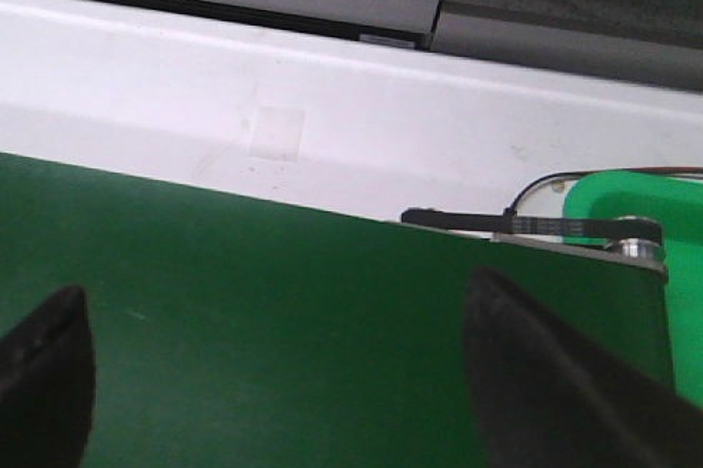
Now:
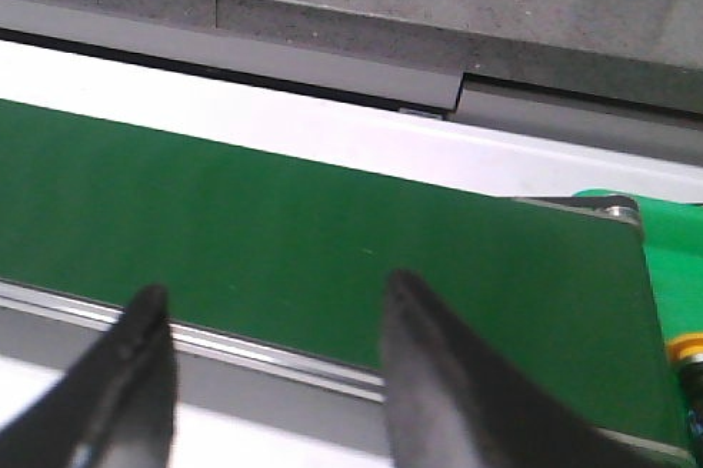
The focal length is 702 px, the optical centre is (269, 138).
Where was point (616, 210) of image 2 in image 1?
[633, 245]
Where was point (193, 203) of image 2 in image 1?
[54, 287]
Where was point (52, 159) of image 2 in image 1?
out of view
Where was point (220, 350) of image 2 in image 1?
out of view
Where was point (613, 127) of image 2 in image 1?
[636, 54]
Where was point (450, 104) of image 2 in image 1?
[425, 29]
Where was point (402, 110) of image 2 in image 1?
[362, 38]
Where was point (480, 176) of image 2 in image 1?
[460, 139]
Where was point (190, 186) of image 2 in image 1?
[51, 256]
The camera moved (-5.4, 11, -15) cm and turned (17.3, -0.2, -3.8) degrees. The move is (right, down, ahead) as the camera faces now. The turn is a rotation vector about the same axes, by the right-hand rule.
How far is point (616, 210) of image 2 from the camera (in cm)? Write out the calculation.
Match in image 1: (633, 245)
Lens distortion: small
Without the rotation = (633, 245) rotated by (-17.3, 0.2, 3.8) degrees = (659, 508)
Disparity in y = 508 - 210 = 298 px
Pixels from centre = 508 - 138 = 370 px
Depth = (focal length * move down - pixels from centre * move ahead) / disparity = (702 * 11 - 370 * (-15)) / 298 = (7722 - (-5550)) / 298 = 13272 / 298 = 44.5 cm
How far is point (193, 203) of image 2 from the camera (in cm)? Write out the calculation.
Match in image 1: (54, 287)
Lens distortion: small
Without the rotation = (54, 287) rotated by (-17.3, 0.2, 3.8) degrees = (13, 514)
Disparity in y = 514 - 203 = 311 px
Pixels from centre = 514 - 138 = 376 px
Depth = (focal length * move down - pixels from centre * move ahead) / disparity = (702 * 11 - 376 * (-15)) / 311 = (7722 - (-5640)) / 311 = 13362 / 311 = 43.0 cm
